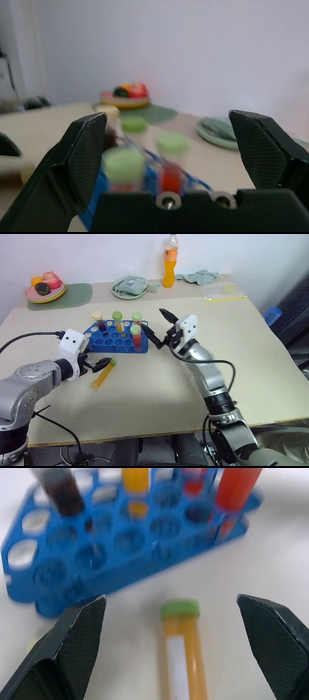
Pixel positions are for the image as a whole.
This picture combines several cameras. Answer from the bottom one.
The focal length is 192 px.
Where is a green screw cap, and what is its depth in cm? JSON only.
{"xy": [180, 608], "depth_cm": 15.2}
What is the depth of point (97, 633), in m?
0.09
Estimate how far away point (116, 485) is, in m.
0.20
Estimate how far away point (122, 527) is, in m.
0.17
